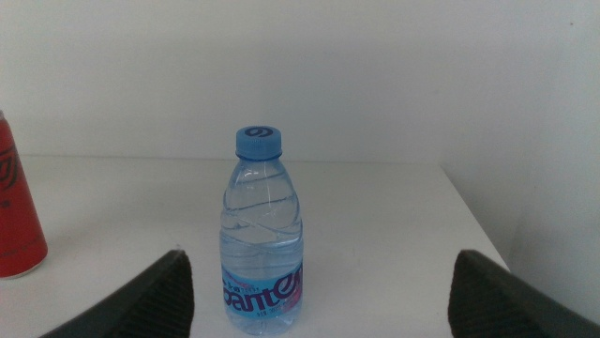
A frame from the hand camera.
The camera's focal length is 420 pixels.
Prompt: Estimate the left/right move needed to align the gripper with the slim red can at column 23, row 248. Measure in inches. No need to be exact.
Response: left by 11

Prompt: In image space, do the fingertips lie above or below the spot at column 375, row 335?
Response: above

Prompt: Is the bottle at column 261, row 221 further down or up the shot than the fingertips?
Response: up

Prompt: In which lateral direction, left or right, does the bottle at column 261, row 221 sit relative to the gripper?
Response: left

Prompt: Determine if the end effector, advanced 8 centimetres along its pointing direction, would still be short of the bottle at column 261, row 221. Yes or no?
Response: yes

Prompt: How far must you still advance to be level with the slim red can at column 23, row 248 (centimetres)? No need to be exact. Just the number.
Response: 25

